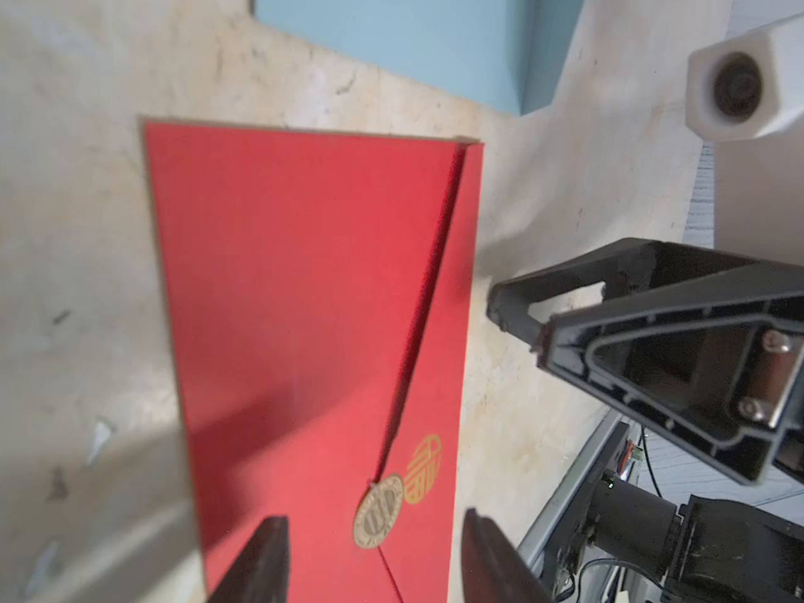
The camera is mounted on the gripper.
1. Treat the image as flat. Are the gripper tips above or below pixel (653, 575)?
above
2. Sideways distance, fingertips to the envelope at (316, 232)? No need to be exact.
12 mm left
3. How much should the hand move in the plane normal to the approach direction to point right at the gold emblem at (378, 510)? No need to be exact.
4 mm right, 39 mm down
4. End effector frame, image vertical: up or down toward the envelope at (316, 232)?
up
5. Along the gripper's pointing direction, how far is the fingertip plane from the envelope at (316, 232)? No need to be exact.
approximately 31 mm
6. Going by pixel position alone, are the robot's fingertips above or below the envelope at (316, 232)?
below
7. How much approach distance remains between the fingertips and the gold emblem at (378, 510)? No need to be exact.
approximately 34 mm
